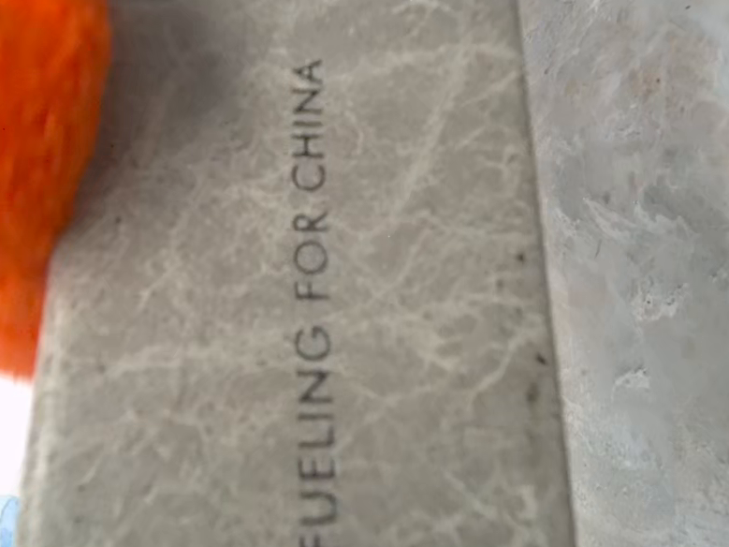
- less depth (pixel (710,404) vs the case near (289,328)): The case near (289,328).
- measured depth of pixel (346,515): 71 millimetres.
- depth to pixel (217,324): 75 millimetres.
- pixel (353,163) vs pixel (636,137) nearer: Pixel (353,163).
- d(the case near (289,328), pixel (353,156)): 24 millimetres.
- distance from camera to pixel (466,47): 93 millimetres.
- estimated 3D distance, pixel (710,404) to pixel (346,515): 254 millimetres.
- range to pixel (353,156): 85 millimetres.
